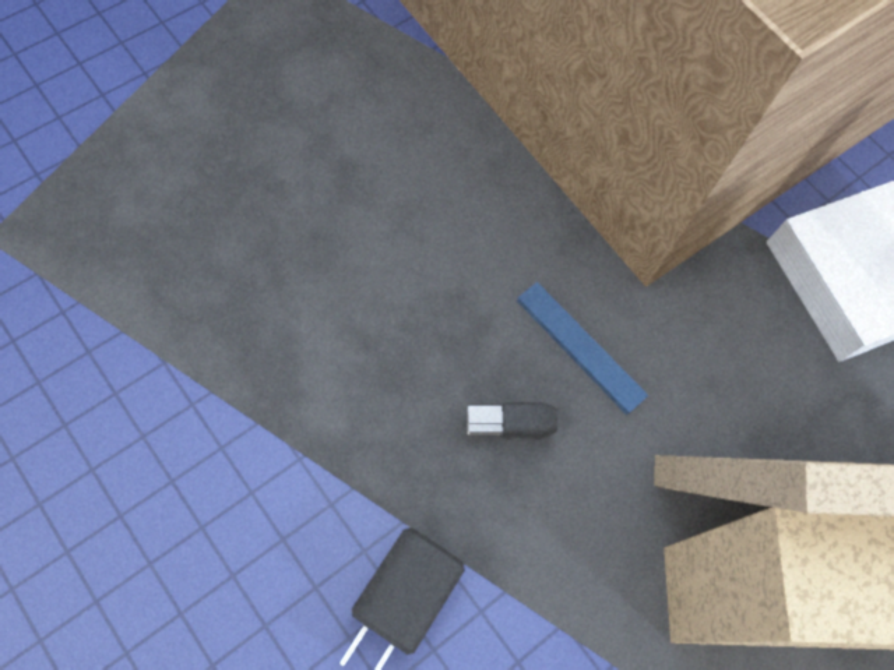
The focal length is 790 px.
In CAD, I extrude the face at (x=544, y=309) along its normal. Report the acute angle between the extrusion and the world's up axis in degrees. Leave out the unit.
1
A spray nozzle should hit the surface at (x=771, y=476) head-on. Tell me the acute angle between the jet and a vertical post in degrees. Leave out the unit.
90
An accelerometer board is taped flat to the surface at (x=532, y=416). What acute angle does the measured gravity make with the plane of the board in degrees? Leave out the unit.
90
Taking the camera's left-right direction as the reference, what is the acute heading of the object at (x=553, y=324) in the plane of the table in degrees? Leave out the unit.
49
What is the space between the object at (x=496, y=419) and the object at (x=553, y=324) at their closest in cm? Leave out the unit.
2.6
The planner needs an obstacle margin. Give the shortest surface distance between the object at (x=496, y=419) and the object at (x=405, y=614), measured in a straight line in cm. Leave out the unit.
4.9
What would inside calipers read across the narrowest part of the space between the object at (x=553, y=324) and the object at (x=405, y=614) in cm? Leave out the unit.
10.3
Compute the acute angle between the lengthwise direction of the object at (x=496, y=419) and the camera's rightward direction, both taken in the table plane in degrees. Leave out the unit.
0
